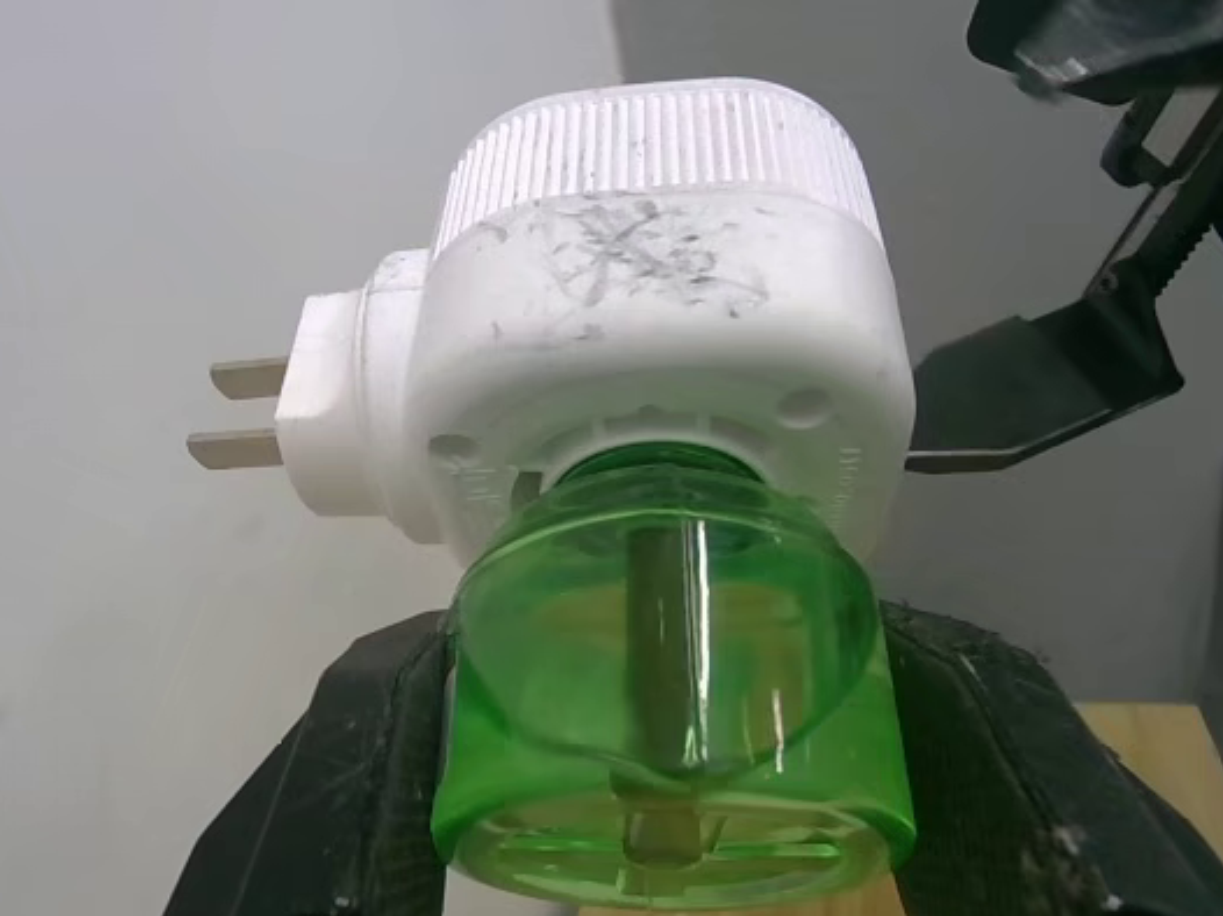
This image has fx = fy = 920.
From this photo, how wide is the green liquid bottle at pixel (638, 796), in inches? Approx. 1.4 in.
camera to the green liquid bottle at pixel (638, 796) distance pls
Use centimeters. Approx. 6.6 cm.
